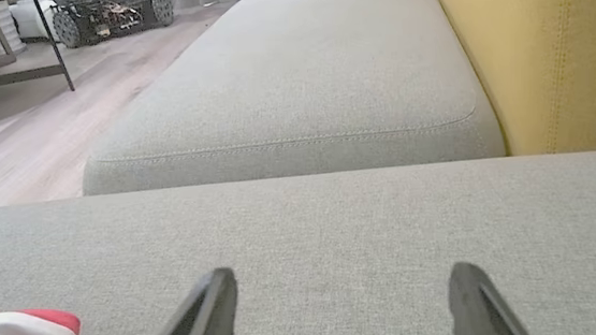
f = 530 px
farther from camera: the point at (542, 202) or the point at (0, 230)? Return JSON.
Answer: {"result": "point at (0, 230)"}
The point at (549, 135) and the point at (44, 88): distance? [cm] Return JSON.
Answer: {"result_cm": 247.8}
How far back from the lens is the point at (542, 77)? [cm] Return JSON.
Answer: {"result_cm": 57.3}
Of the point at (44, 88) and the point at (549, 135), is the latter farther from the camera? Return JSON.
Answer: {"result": false}
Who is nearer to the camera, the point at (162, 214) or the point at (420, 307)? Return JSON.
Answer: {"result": "point at (420, 307)"}
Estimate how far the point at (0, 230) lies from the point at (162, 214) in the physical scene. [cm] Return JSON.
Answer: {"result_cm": 15.8}
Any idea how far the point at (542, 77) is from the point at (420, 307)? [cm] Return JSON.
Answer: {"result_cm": 39.1}
